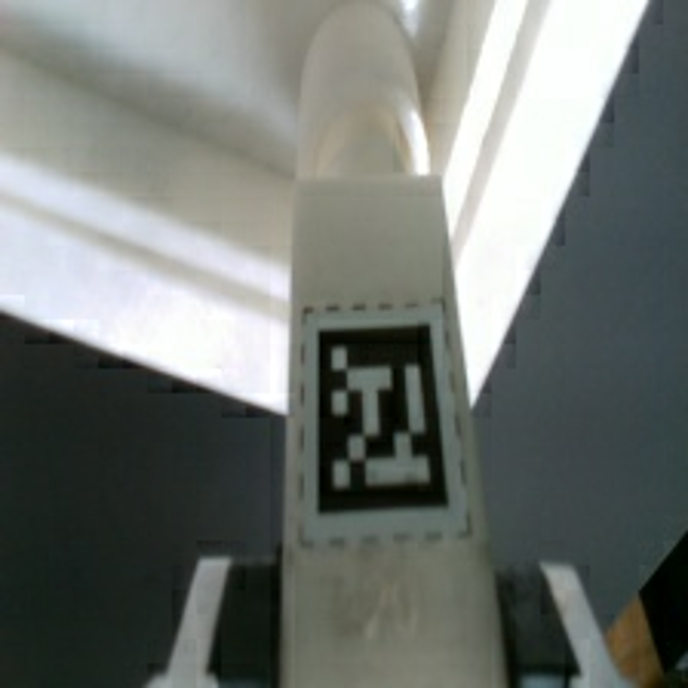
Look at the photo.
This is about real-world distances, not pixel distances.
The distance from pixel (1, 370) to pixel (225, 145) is 0.10 meters.
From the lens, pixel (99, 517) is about 0.21 meters away.
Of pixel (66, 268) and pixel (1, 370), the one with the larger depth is pixel (1, 370).
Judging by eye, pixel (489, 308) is 0.14 meters from the camera.
